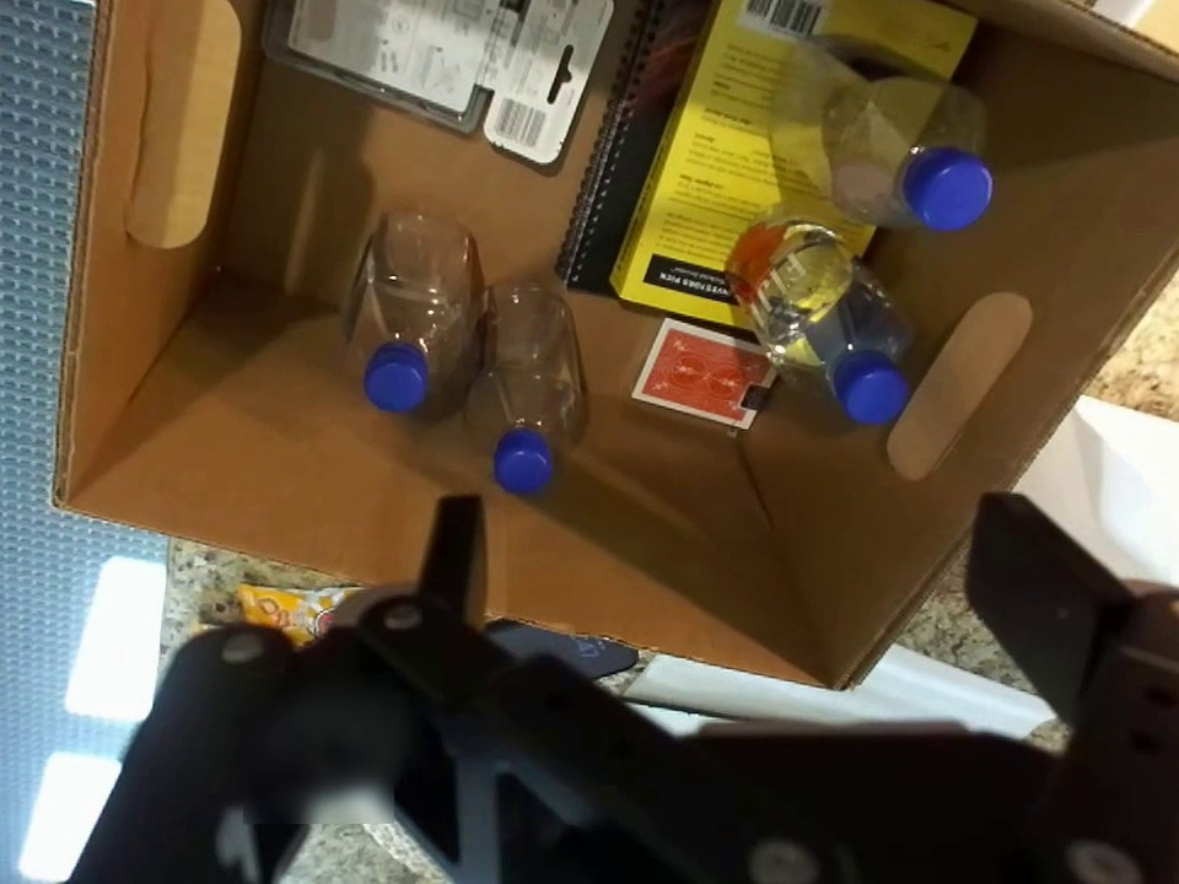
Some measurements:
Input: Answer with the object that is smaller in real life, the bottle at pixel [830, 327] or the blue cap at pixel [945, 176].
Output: The blue cap
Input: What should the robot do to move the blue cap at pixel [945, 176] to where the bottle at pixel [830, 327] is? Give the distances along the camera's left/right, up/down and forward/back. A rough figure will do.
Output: Left 2cm, down 5cm, forward 9cm
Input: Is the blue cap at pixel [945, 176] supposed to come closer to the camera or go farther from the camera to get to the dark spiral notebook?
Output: Farther
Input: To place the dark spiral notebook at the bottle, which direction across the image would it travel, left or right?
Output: Right
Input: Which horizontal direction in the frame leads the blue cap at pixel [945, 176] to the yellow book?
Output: Left
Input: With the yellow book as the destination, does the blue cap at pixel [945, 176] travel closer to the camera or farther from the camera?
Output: Farther
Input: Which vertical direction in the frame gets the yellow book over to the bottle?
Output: Down
